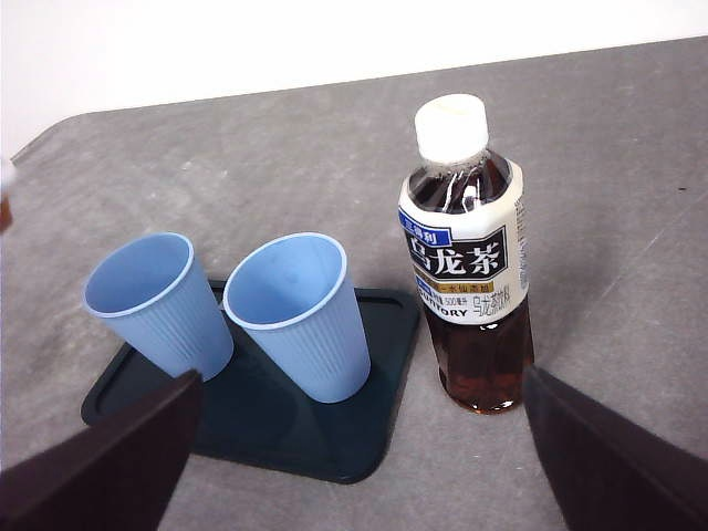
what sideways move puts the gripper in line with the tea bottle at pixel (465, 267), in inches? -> Right: 1.9 inches
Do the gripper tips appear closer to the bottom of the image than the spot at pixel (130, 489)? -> No
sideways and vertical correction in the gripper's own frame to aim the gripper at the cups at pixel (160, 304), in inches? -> Left: 5.4 inches / down: 3.0 inches
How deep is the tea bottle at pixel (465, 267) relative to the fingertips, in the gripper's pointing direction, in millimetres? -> 116 millimetres
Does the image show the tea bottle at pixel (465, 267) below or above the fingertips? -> Above
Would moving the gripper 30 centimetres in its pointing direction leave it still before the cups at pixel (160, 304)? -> No
